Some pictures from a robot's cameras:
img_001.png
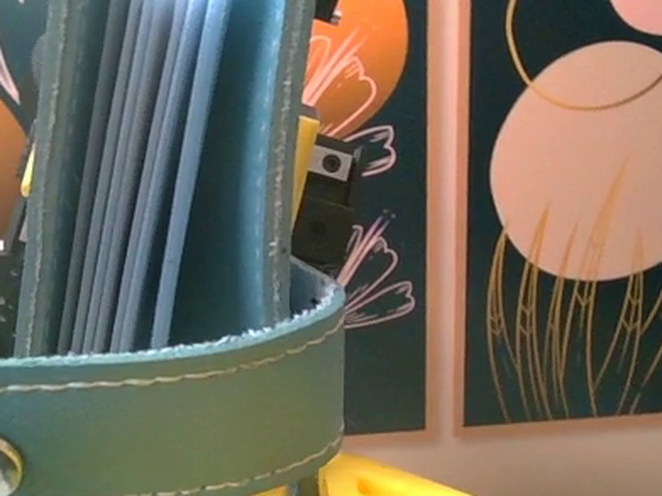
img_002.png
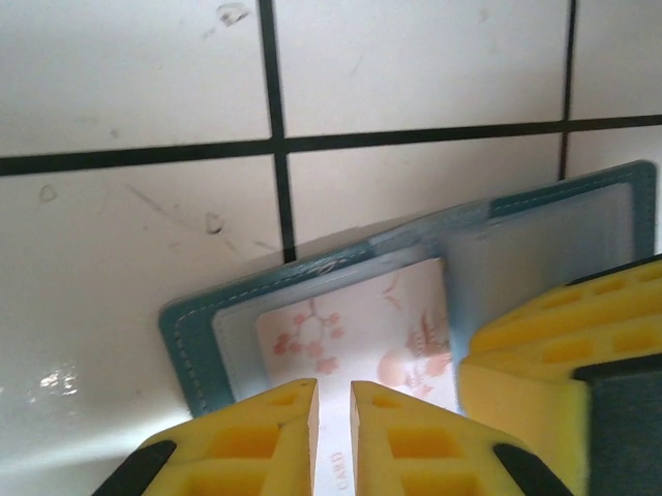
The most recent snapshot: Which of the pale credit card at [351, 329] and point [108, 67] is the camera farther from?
pale credit card at [351, 329]

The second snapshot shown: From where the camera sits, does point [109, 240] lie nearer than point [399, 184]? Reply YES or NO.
YES

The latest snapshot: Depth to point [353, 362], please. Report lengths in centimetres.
11.6

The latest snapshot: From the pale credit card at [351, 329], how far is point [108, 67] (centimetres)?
8.5

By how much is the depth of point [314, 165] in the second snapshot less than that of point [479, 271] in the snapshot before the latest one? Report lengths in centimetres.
61.8

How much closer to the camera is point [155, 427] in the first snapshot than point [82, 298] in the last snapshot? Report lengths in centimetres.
2.4

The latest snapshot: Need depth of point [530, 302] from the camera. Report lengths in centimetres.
12.3

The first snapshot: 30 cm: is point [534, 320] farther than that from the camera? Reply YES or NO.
YES

